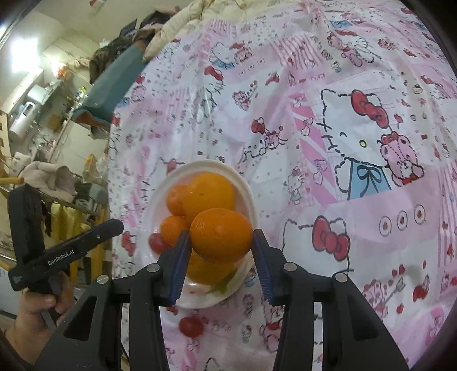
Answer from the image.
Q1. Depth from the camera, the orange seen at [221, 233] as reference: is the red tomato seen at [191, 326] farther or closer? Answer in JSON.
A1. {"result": "farther"}

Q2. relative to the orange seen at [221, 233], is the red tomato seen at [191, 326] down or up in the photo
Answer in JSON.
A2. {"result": "down"}

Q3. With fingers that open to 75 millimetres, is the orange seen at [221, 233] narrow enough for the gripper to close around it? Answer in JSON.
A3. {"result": true}

